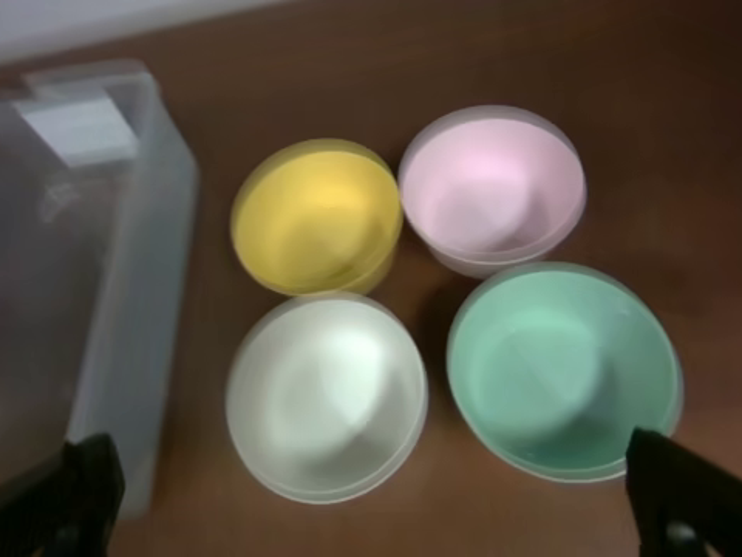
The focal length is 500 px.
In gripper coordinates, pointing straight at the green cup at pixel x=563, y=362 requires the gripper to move down.
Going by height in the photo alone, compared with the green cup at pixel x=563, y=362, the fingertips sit lower.
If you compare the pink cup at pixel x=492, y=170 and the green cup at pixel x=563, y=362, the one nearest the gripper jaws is the green cup.
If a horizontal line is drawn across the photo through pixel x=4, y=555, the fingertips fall above it.
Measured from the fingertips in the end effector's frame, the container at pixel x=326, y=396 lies 1.0 inches left, 5.6 inches down and 7.9 inches forward.
